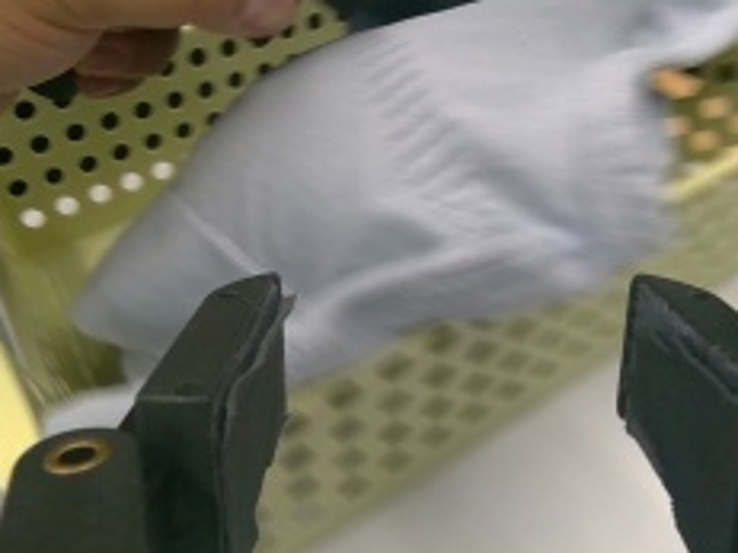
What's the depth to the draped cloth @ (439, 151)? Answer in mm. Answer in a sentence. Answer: By my estimate, the draped cloth @ (439, 151) is 153 mm from the camera.
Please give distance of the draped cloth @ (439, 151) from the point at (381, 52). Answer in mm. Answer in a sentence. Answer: As the crow flies, the draped cloth @ (439, 151) to the point at (381, 52) is 31 mm.
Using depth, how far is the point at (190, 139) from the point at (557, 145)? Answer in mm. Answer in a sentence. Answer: The point at (190, 139) and the point at (557, 145) sit about 222 mm from each other.
